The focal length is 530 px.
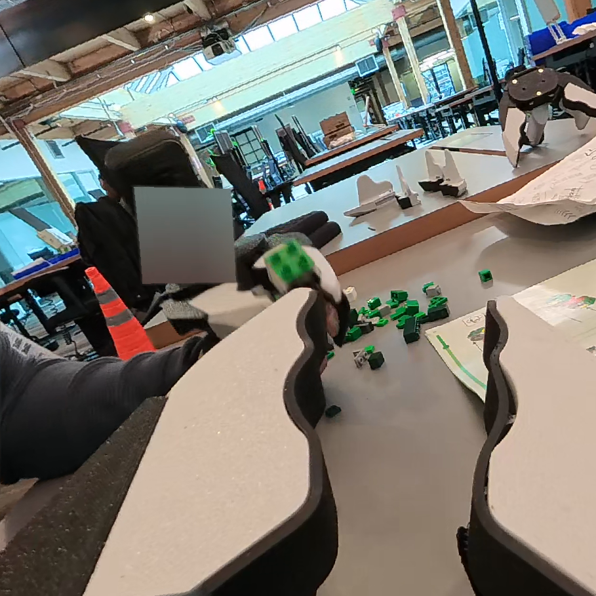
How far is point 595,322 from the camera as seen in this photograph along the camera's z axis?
0.281 meters

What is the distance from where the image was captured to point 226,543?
2.70 inches

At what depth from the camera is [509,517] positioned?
0.212 feet

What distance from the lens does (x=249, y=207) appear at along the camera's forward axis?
3.447m

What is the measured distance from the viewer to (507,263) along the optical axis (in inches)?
18.02

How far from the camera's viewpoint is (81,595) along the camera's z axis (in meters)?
0.066

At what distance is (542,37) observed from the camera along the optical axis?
12.001ft

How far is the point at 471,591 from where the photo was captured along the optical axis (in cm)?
16.7

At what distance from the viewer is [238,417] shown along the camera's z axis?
9.0 centimetres
